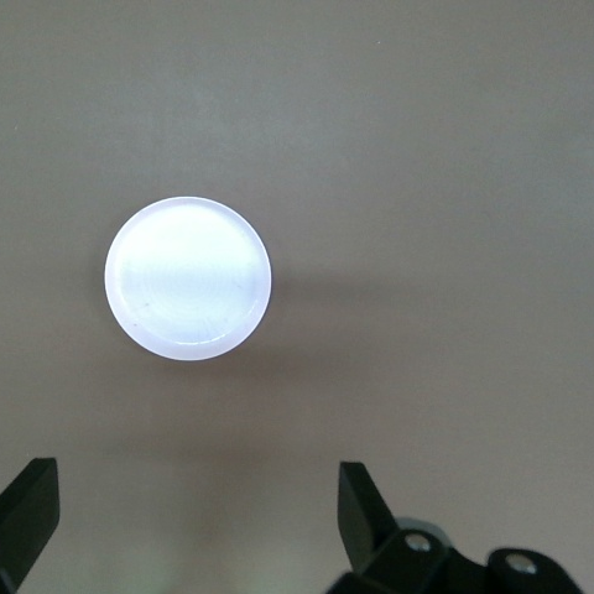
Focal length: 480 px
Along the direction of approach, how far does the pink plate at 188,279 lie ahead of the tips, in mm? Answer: 389mm
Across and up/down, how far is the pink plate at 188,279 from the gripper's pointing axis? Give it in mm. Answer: 38mm left, 38mm up
